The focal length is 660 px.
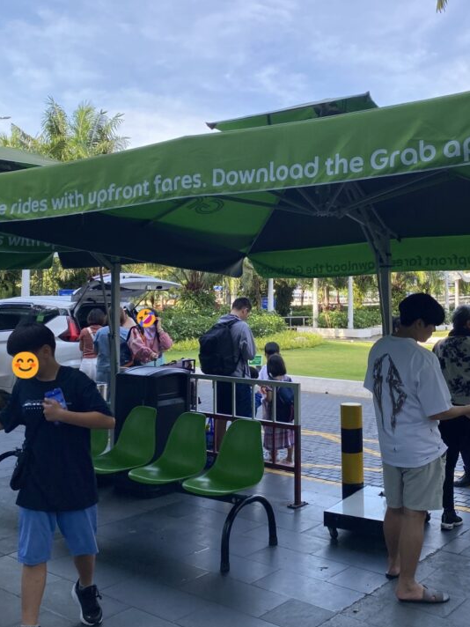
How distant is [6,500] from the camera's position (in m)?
6.21

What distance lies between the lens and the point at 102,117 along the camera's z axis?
29061mm

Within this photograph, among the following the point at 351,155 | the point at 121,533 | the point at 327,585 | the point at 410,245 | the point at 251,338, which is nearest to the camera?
the point at 351,155

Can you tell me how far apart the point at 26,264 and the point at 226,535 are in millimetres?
4451

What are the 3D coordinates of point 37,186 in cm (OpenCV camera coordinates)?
(-126, -82, 427)

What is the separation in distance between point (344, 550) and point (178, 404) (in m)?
2.28

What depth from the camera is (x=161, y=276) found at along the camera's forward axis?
32308 millimetres

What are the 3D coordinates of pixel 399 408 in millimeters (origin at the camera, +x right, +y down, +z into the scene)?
(960, 550, 3885)

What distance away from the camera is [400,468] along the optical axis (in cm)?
395

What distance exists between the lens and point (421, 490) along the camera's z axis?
3.89 metres

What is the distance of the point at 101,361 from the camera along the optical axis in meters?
8.47

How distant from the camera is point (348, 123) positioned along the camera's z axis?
9.71 feet

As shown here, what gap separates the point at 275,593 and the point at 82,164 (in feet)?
9.41

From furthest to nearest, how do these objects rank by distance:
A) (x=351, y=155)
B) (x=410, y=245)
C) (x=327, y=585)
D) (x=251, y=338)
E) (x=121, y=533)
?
(x=251, y=338), (x=410, y=245), (x=121, y=533), (x=327, y=585), (x=351, y=155)

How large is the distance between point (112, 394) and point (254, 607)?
2942mm

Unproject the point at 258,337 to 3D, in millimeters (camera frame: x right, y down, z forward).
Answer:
(887, 896, 25159)

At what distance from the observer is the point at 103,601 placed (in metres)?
4.08

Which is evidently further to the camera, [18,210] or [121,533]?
[121,533]

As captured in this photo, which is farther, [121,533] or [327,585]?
[121,533]

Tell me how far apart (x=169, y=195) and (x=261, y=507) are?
3.44 meters

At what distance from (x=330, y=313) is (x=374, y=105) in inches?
1262

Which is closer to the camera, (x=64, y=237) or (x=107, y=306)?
(x=64, y=237)

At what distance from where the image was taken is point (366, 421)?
10954 millimetres
